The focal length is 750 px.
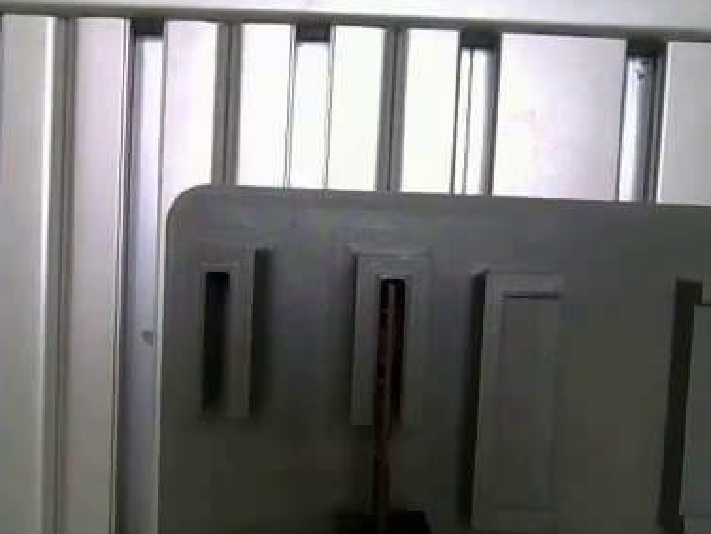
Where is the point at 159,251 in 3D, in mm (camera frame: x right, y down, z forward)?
(-48, -4, 179)

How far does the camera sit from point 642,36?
183mm

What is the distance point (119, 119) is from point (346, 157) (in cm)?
5.5

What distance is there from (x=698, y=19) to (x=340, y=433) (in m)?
0.129

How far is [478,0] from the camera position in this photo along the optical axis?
0.595ft

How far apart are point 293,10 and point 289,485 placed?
0.113 meters

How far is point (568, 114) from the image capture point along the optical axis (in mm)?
182

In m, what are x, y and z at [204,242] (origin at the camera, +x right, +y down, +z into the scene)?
(-0.034, -0.005, 0.168)

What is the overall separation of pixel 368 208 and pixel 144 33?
0.232ft

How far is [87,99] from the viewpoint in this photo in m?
0.180

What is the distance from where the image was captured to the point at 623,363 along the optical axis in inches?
6.85

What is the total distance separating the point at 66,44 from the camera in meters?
0.180

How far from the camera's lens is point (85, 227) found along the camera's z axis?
0.589 feet

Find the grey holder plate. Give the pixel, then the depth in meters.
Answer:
(602,257), 0.174 meters

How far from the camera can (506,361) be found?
16.6cm
